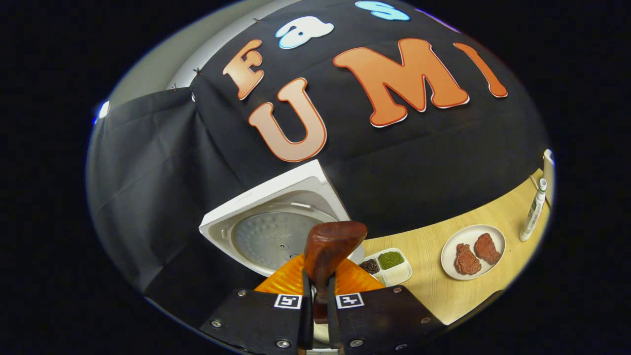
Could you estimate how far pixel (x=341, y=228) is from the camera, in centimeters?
Roughly 8.2 centimeters.
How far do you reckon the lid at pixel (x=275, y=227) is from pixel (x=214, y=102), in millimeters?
Roughly 848 millimeters.
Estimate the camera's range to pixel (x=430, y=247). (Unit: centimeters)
Roughly 34.7 centimeters.
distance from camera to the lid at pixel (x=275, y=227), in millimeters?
Roughly 196 millimeters.
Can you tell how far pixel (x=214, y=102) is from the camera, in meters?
Roughly 0.616 meters.
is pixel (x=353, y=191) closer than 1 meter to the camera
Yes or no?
Yes.
